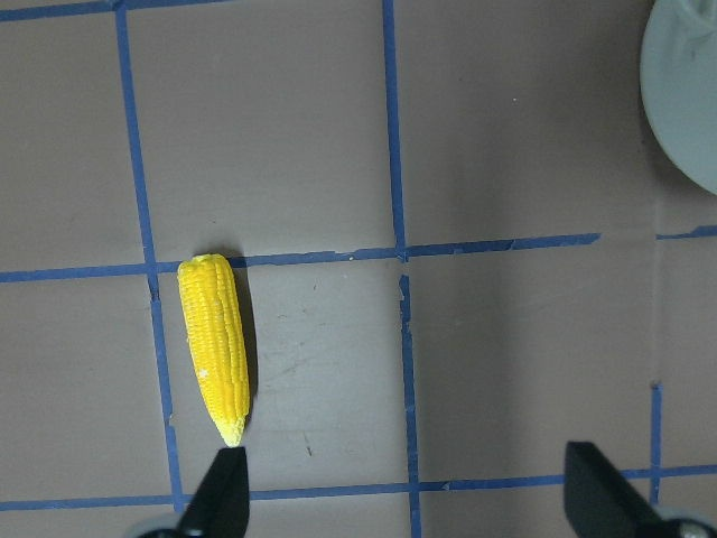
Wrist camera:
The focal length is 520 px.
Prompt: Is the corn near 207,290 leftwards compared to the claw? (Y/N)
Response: Y

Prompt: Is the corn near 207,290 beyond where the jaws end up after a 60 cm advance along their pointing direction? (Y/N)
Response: N

